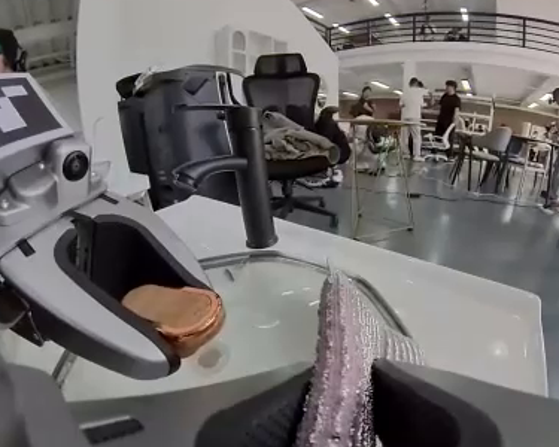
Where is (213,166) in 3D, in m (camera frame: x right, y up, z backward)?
(-0.071, 0.060, -0.247)

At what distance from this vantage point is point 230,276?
26.7 centimetres

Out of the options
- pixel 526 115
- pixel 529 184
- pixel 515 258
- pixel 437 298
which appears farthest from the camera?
pixel 526 115

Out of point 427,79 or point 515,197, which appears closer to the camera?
point 515,197

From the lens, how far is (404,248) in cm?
114.2

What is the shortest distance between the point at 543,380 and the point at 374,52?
591.6 cm

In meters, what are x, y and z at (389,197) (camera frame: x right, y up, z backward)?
(1.011, 0.263, -1.920)

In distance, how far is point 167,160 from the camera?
1.45 meters

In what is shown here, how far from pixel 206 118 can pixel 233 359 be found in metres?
1.47

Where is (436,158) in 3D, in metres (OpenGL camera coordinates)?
(2.744, 1.273, -3.347)

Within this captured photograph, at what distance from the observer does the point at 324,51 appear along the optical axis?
3428 mm

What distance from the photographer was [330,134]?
1335 millimetres

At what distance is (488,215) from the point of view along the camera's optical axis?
1.34m

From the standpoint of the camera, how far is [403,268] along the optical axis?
214mm

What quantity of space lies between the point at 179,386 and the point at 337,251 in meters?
0.21

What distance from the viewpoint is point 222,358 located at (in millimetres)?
171

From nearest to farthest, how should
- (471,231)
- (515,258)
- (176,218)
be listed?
(176,218)
(515,258)
(471,231)

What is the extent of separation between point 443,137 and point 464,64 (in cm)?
192.9

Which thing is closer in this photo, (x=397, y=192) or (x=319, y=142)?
(x=319, y=142)

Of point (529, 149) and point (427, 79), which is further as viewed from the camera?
point (427, 79)

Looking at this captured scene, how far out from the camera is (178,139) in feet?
4.44

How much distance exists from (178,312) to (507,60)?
19.519 ft

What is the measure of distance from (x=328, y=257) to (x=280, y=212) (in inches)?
47.38
